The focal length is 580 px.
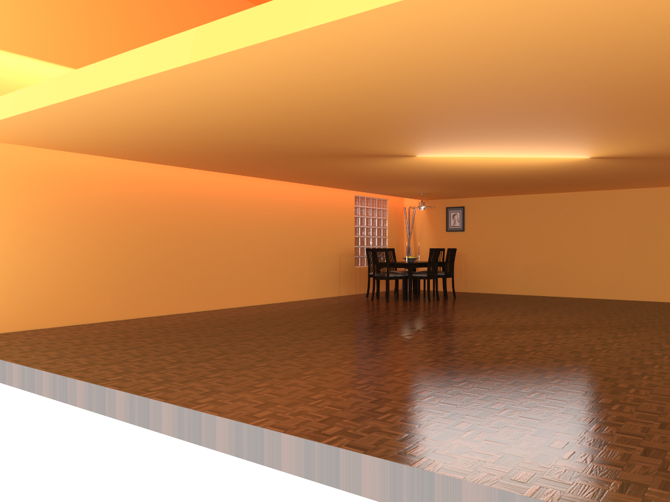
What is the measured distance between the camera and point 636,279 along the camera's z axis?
8866mm

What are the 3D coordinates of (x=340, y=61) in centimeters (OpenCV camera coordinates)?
(3, -93, 283)

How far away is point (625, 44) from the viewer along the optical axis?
103 inches

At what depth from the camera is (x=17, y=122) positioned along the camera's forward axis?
13.9 feet

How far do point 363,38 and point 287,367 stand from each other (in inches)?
87.9

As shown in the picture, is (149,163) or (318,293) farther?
(318,293)

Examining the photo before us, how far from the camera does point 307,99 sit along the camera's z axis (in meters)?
3.57

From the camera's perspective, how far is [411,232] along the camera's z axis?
36.9 ft

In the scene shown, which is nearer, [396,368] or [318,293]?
[396,368]

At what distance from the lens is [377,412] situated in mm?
2827

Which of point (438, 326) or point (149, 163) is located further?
point (149, 163)

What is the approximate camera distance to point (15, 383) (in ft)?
13.2

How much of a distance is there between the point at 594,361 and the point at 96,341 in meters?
3.96

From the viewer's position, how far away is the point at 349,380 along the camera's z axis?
3496 mm

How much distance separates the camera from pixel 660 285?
342 inches

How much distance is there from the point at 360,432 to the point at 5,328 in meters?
4.36

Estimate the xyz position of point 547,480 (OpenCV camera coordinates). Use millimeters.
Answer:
(732, 790, 1994)

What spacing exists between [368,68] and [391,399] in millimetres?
1723

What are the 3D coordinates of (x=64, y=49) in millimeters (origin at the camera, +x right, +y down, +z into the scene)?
(-2755, -2056, 5909)

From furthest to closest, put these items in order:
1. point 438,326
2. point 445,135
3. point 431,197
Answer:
1. point 431,197
2. point 438,326
3. point 445,135

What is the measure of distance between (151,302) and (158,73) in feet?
13.7

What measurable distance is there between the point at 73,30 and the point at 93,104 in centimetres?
289

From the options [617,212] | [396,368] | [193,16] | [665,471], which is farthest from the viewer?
[617,212]
